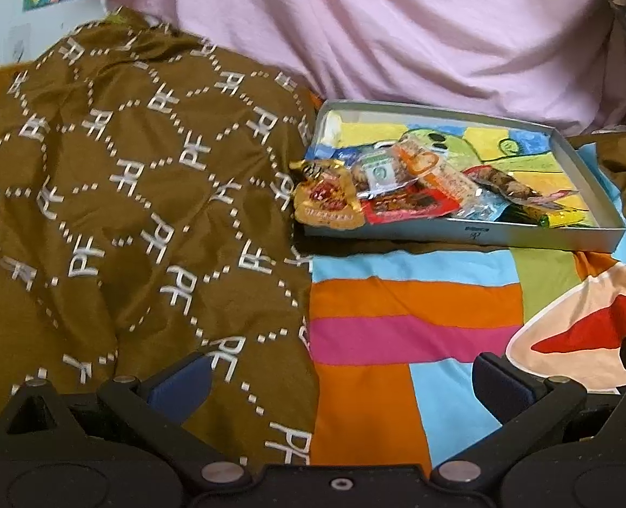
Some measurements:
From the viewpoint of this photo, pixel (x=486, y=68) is 54.6 centimeters away.
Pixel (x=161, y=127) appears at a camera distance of 35.3 centimeters.
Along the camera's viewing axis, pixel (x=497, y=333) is 31.8 centimeters out.
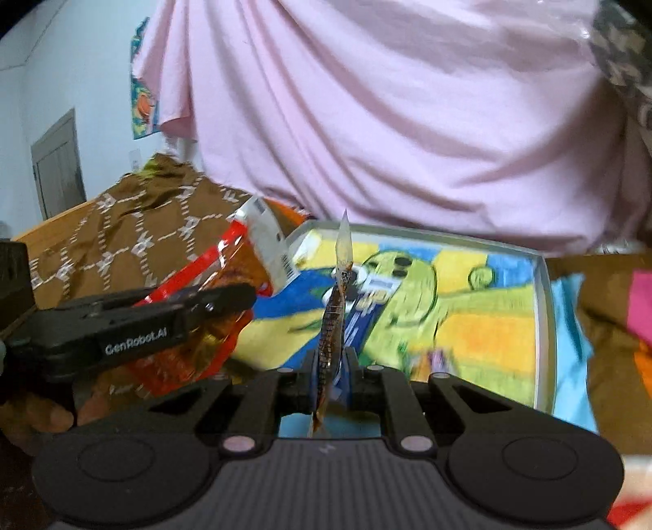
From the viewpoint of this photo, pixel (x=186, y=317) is 14.0 centimeters away.
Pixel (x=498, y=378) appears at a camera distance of 24.8 centimeters.
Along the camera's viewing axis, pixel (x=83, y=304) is 15.7 centimeters out.
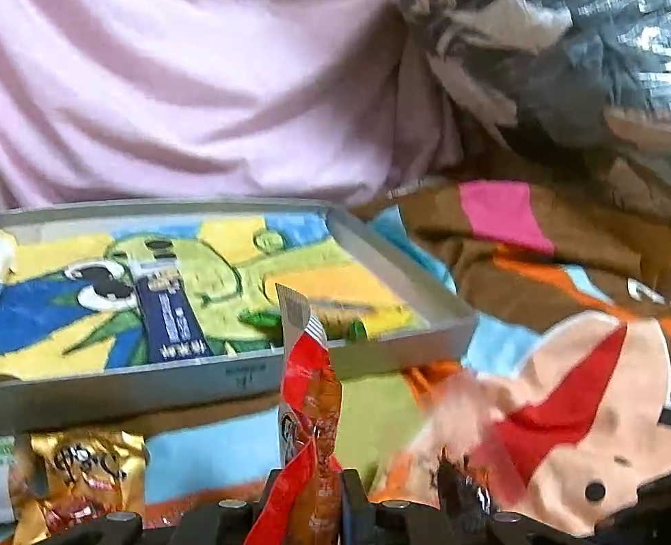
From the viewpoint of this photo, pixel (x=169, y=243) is 45.4 centimeters away.
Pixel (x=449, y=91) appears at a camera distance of 63.8 centimeters.
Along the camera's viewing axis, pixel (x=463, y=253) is 47.4 centimeters out.
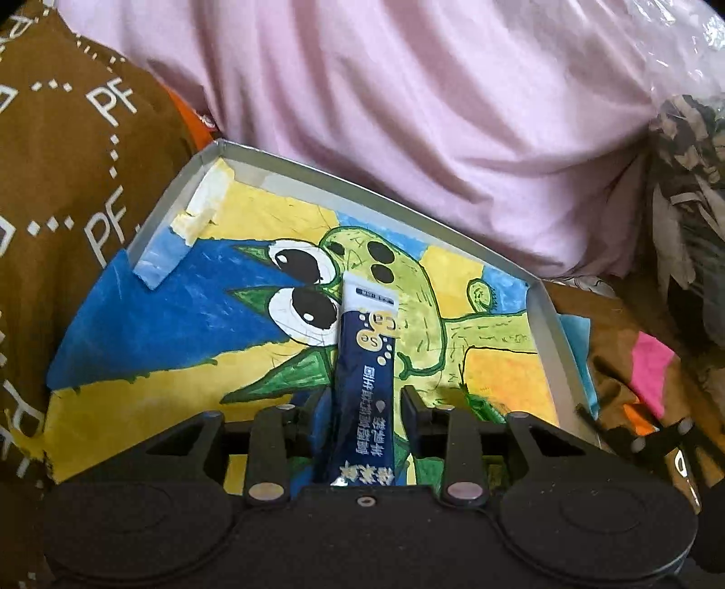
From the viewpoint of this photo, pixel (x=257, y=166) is 24.3 centimeters away.
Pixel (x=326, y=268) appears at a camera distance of 24.2 centimeters.
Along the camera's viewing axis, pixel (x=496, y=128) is 29.6 centimeters out.
